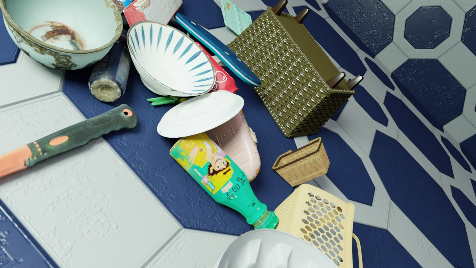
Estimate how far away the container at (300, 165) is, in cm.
73.5
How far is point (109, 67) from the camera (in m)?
0.56
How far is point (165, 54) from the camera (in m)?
0.60
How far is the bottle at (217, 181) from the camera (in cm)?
56.9
